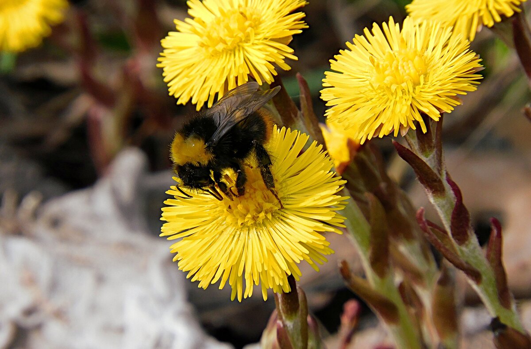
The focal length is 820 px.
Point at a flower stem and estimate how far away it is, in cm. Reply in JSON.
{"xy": [455, 221], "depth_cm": 10.4}
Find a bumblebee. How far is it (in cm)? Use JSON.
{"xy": [225, 142], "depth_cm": 10.6}
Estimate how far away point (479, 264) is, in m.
0.109
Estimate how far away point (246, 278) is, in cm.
9.6
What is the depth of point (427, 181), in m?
0.102
